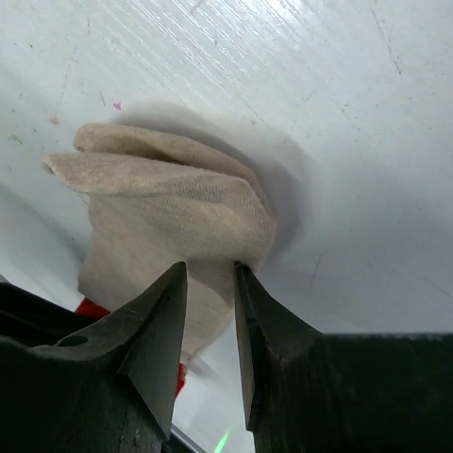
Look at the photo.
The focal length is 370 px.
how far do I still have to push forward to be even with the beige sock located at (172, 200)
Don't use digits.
Nine millimetres.
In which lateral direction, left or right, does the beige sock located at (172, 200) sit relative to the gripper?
Left.
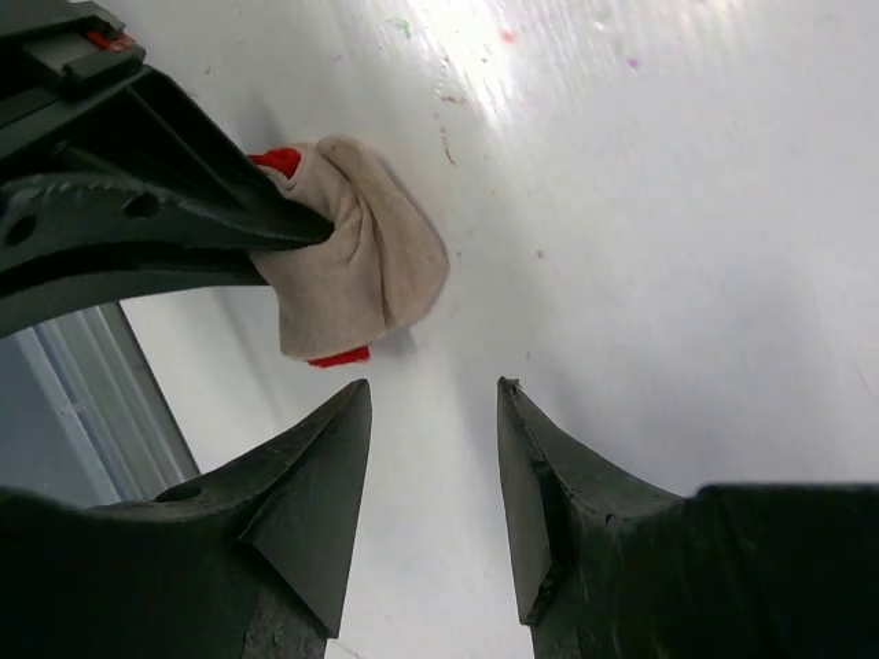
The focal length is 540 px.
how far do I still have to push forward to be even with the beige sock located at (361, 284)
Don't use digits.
Fifty-seven millimetres.
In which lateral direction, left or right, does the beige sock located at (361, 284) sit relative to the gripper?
Left.
